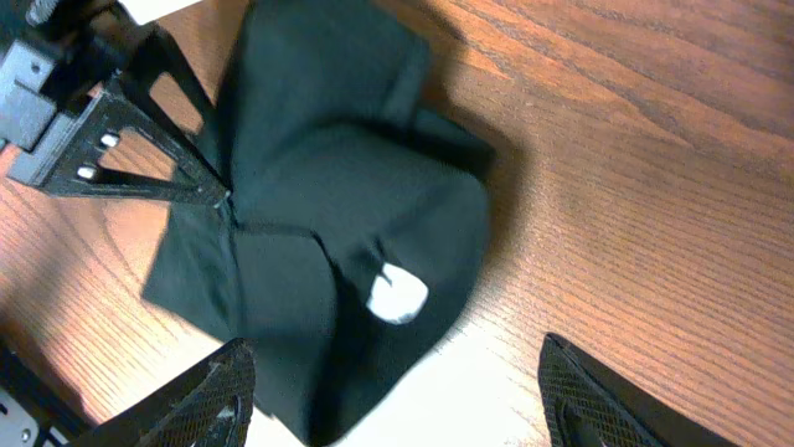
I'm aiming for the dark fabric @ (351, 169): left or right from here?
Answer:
For alignment with the dark fabric @ (351, 169), the direction of travel is left.
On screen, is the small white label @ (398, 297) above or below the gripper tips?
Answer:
In the camera image, the small white label @ (398, 297) is above the gripper tips.
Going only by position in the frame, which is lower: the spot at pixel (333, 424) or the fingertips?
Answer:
In the frame, the spot at pixel (333, 424) appears lower than the fingertips.
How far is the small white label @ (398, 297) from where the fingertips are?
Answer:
Right now, the small white label @ (398, 297) is 14.7 centimeters from the gripper tips.
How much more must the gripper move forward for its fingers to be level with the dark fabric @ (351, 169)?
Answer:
Projected onto the approach axis, the distance from the fingertips to the dark fabric @ (351, 169) comes to 14.9 centimeters.
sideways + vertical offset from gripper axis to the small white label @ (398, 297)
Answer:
The alignment correction needed for the small white label @ (398, 297) in the end effector's frame is 0.3 centimeters to the right and 7.0 centimeters down.
